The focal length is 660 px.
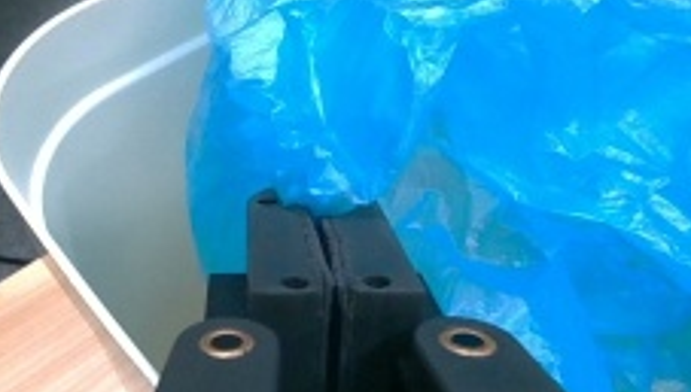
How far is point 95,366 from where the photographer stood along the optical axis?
384 mm

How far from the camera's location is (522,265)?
104 mm

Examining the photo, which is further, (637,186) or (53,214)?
(53,214)

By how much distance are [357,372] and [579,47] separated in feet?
0.221

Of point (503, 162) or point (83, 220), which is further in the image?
point (83, 220)

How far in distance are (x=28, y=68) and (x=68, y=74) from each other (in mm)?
11

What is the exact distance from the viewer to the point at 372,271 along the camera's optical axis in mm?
83

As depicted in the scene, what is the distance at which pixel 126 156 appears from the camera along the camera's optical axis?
0.152m

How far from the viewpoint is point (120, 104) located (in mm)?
144

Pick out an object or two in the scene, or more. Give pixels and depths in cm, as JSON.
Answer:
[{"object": "bin wall", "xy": [53, 95], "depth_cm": 12.6}]

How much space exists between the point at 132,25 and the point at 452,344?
0.101 metres

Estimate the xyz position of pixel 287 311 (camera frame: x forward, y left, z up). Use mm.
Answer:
(78, 7, -14)

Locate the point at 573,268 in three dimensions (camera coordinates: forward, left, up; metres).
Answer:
(0.105, -0.033, -0.011)

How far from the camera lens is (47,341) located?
1.275 ft

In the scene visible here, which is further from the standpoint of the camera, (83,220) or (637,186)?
(83,220)

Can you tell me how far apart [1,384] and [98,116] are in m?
0.303

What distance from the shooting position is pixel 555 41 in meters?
0.114

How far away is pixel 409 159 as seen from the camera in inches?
4.19
